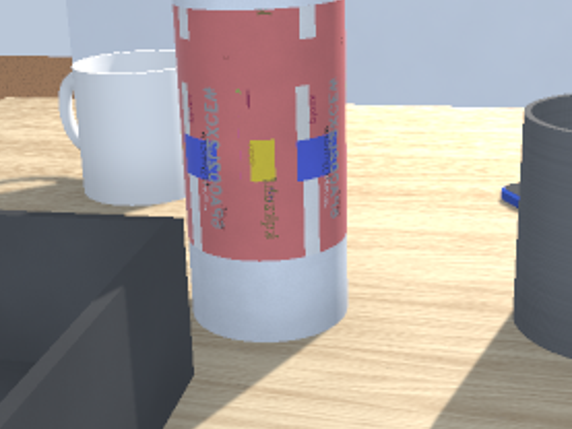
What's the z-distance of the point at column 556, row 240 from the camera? The scene depth at the point at column 556, row 240 is 39.3 centimeters.
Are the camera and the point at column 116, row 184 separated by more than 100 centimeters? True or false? false
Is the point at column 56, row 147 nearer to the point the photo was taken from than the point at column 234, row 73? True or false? false
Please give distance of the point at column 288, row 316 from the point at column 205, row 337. The point at column 288, row 316 and the point at column 205, row 337 are 4.1 centimeters apart.
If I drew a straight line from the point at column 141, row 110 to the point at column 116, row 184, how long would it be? Taking depth into account, the point at column 141, row 110 and the point at column 116, row 184 are 5.4 centimeters apart.
